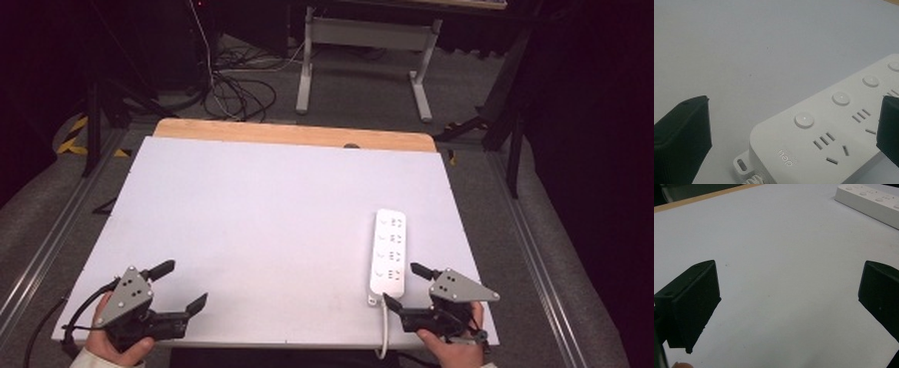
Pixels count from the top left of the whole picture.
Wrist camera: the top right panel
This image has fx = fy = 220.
Q: Please report the distance between the lens and pixel <774, 79>.
A: 0.245 m
Q: Which is at less depth: pixel <740, 119> or the strip @ <851, 123>?
A: The strip @ <851, 123>
Q: Camera-wise, pixel <817, 72> or pixel <891, 154>, which is closer?
A: Pixel <891, 154>
Q: what is distance of pixel <863, 114> to the camera
A: 0.173 m
Q: how far away is pixel <701, 77> from the strip @ <851, 123>
A: 0.164 m
Q: pixel <701, 77> vs pixel <896, 125>, which is further away
A: Pixel <701, 77>
